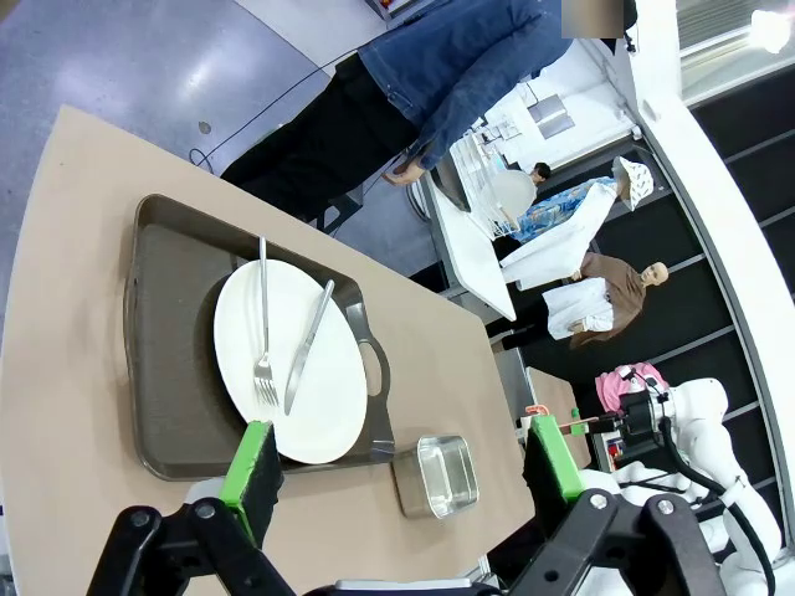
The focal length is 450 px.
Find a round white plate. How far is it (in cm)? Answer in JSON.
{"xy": [321, 427], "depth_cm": 52.4}
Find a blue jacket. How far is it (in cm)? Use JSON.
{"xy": [456, 58], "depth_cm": 99.3}
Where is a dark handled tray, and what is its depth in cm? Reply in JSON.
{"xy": [189, 425], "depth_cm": 38.4}
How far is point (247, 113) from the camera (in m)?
2.12
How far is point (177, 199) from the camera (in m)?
0.47
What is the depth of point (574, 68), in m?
3.89
